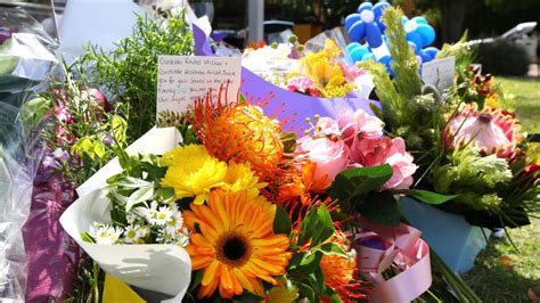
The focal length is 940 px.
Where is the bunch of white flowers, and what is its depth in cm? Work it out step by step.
Pixel: (145, 227)
Edge pixels: (89, 234), (182, 223)
Span in pixels = √((182 - 89)² + (234 - 223)²) = 94 px
Actual span ≈ 8.9 cm
Depth = focal length × actual span / span in pixels = 940 × 8.9 / 94 = 89.0 cm
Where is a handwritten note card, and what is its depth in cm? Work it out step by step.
Pixel: (194, 80)
Edge pixels: (157, 88), (240, 70)
Span in pixels = √((240 - 157)² + (88 - 70)²) = 85 px
Actual span ≈ 9.1 cm
Depth = focal length × actual span / span in pixels = 940 × 9.1 / 85 = 100.6 cm
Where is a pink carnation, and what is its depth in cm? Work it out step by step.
Pixel: (385, 156)
Edge pixels: (353, 142), (412, 173)
Span in pixels = √((412 - 353)² + (173 - 142)²) = 67 px
Actual span ≈ 7.8 cm
Depth = focal length × actual span / span in pixels = 940 × 7.8 / 67 = 109.4 cm
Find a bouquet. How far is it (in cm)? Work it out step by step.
Pixel: (308, 67)
Edge pixels: (243, 54), (371, 86)
Span in pixels = √((371 - 243)² + (86 - 54)²) = 132 px
Actual span ≈ 20.5 cm
Depth = focal length × actual span / span in pixels = 940 × 20.5 / 132 = 146.0 cm
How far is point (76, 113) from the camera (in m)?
1.03
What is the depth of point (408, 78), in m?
1.27
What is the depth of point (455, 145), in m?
1.26
